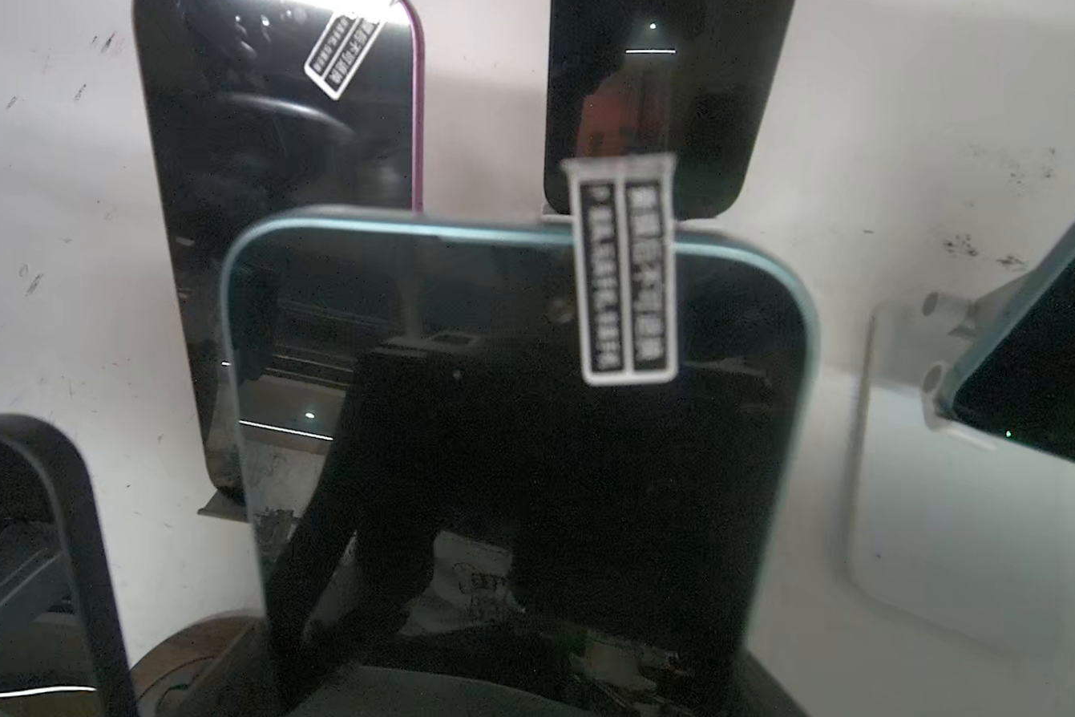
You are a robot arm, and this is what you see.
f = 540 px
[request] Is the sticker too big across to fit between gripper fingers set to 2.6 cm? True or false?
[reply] False
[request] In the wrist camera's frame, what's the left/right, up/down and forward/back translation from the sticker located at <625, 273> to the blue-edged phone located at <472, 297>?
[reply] Left by 1.7 cm, down by 0.2 cm, forward by 0.5 cm
